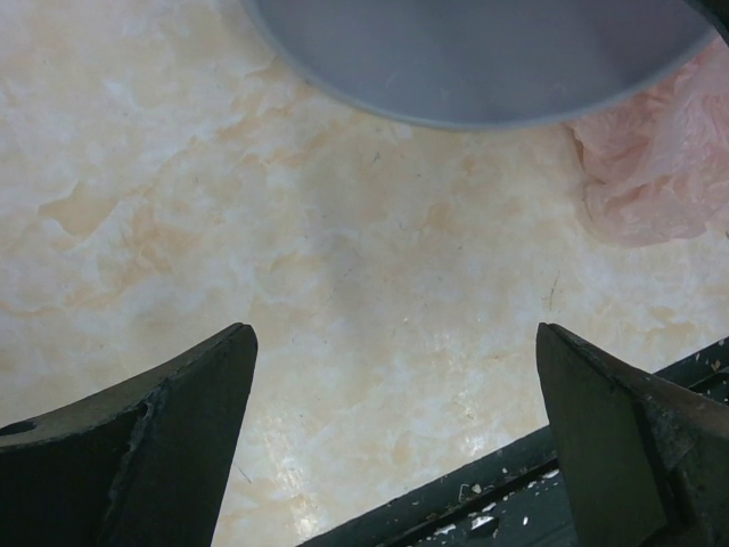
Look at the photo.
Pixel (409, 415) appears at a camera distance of 14 inches.
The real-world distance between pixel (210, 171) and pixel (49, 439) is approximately 11 inches.
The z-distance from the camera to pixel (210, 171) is 13 inches.
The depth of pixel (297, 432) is 13 inches.
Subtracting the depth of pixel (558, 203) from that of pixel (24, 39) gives -3 inches.
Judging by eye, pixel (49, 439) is 3 inches from the camera.
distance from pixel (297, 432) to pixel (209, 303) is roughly 4 inches
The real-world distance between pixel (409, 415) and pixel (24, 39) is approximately 13 inches.
